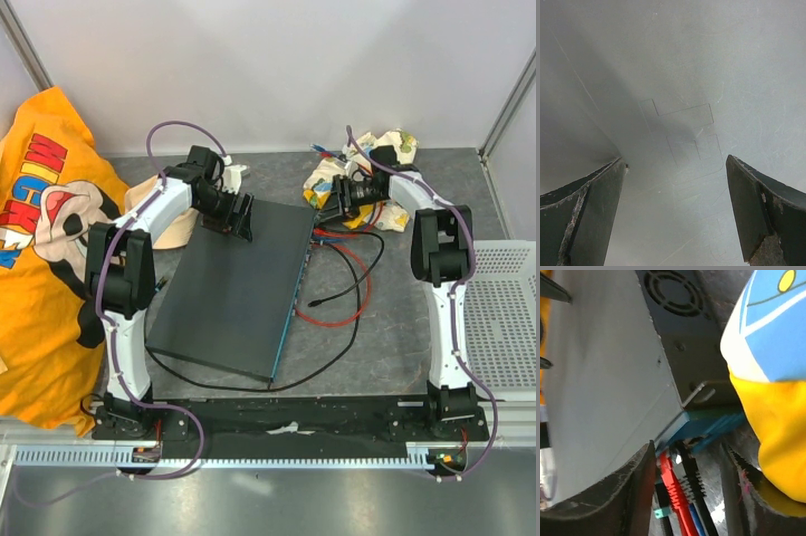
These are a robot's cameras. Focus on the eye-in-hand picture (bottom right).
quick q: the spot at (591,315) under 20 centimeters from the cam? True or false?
False
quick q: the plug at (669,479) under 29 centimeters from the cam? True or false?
True
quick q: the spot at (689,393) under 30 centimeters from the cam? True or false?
True
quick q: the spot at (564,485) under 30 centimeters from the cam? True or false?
False
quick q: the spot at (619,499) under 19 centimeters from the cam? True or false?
True
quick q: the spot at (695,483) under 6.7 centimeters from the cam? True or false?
False
